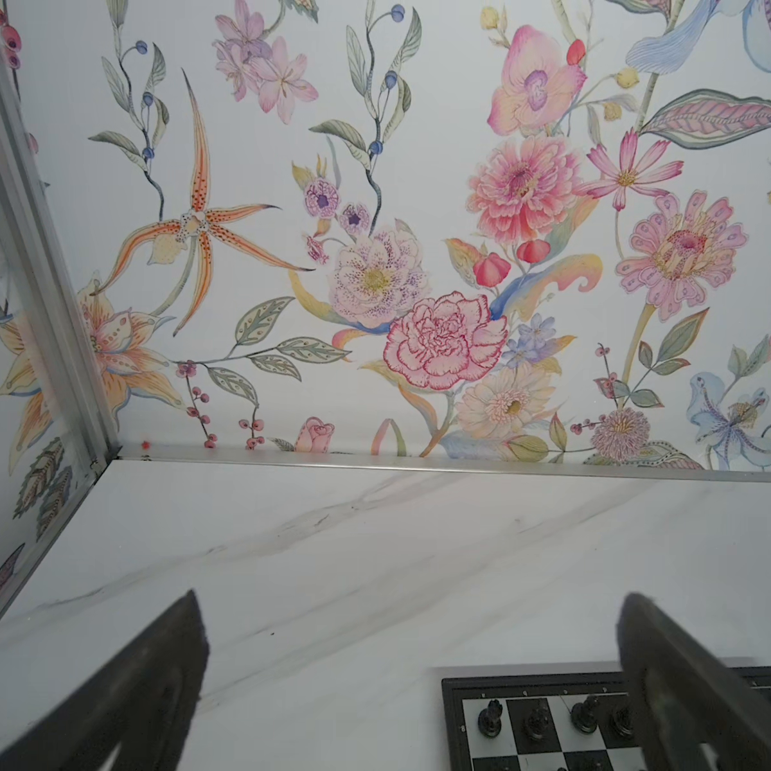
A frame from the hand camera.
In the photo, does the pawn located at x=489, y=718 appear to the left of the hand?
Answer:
nope
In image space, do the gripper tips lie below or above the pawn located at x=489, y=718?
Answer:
The gripper tips appear above the pawn located at x=489, y=718 in the image.
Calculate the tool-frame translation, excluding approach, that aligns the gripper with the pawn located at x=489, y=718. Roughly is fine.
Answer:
The gripper should go 0.06m to the right and 0.28m down.
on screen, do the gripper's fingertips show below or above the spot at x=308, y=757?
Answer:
The gripper's fingertips appear above the spot at x=308, y=757 in the photo.
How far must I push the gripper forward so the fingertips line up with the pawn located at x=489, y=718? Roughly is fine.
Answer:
About 0.12m, forward only.
